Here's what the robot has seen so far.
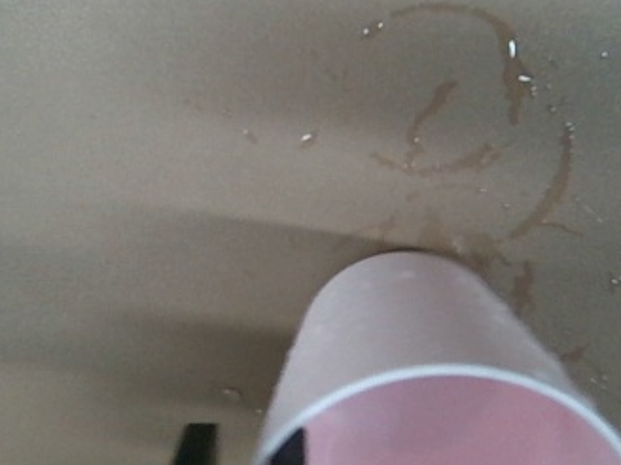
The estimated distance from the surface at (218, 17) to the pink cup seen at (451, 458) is 0.133 m.
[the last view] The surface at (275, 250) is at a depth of 0.206 m.
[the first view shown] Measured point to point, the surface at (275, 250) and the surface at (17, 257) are 0.073 m apart.
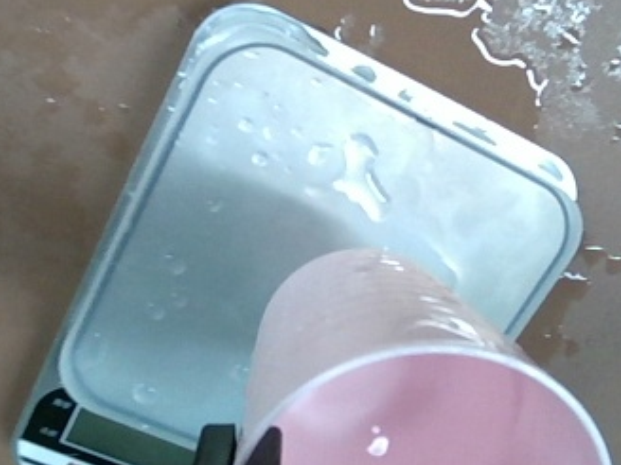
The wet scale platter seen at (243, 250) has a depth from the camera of 0.235 m.
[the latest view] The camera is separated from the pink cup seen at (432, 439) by 0.210 m.
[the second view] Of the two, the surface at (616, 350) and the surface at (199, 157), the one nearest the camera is the surface at (199, 157).
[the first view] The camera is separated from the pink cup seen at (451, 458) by 0.203 m.
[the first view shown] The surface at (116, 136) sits 0.195 m from the camera.
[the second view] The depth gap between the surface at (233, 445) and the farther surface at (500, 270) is 0.091 m.
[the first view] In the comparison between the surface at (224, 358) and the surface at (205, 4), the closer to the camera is the surface at (205, 4).
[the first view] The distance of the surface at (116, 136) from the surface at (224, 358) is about 0.072 m.
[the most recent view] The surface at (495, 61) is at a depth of 0.261 m.
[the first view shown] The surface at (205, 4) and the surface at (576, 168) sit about 0.108 m from each other.
